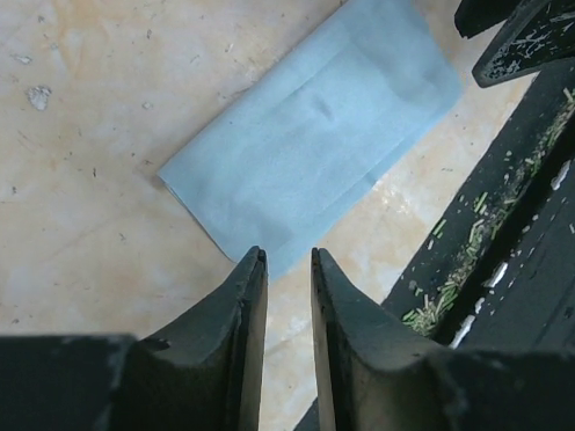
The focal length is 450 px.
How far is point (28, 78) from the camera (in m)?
0.167
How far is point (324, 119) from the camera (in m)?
0.197
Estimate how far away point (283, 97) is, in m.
0.191
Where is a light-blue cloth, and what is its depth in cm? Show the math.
Position in the image: (289, 158)
Opposite edges: (208, 233), (430, 36)
Size in the image = sqrt((430 - 208)**2 + (233 - 36)**2) = 297 px
Physical size ~ 13.7 cm
Depth = focal length * physical size / size in the image = 450 * 13.7 / 297 = 20.8 cm
